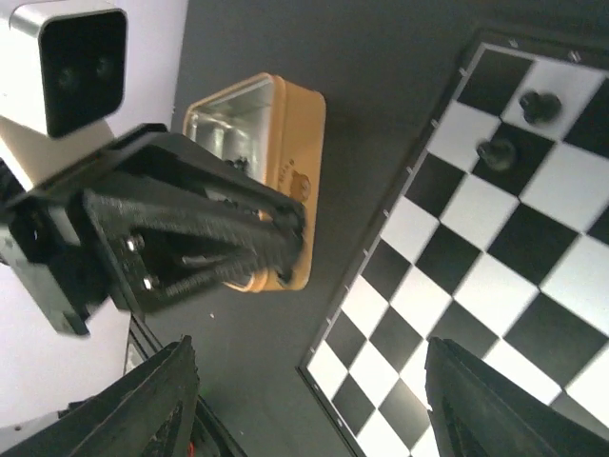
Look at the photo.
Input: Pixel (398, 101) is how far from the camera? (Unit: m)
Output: Around 0.267 m
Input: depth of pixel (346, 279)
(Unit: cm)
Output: Around 27.3 cm
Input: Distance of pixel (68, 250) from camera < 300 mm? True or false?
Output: True
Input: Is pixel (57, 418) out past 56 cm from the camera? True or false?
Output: False
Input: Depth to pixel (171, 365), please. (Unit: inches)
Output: Around 3.2 in
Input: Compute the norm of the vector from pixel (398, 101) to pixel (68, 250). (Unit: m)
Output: Around 0.226 m
